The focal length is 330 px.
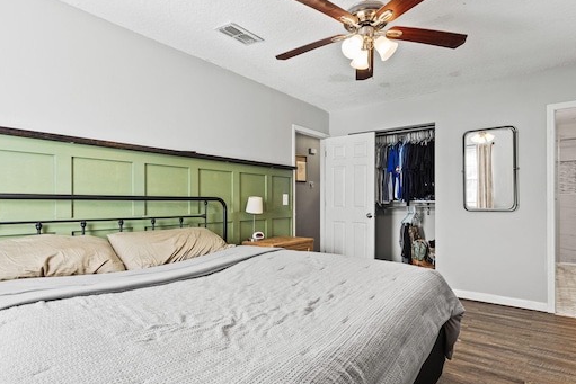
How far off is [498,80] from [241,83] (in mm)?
2929

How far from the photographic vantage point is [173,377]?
792mm

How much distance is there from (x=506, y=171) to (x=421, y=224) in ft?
4.55

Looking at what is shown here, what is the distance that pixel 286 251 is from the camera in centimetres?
256

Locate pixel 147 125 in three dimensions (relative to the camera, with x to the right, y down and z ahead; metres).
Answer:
(-1.19, -0.56, 2.87)

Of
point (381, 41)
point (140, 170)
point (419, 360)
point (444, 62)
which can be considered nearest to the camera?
point (419, 360)

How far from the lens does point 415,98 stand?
442cm

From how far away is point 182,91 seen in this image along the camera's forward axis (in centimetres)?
315

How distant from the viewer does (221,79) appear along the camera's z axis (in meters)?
3.53

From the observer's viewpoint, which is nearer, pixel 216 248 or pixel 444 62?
pixel 216 248

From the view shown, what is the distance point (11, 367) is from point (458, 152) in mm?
4371

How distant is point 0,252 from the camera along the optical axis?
69.3 inches

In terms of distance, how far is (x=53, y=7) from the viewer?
7.78 ft

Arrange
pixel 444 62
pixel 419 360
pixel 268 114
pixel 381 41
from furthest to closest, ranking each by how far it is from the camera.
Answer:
pixel 268 114, pixel 444 62, pixel 381 41, pixel 419 360

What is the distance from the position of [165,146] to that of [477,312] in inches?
139

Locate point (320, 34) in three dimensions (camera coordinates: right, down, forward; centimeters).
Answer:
(27, -129, 280)

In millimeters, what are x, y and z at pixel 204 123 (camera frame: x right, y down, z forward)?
(-820, -673, 3340)

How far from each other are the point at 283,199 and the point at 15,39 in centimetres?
289

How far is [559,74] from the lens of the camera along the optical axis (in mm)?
3473

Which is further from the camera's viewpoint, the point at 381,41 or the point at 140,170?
the point at 140,170

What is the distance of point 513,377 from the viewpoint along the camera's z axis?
2101mm

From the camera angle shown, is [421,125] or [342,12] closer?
[342,12]

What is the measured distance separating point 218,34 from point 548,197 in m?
3.64
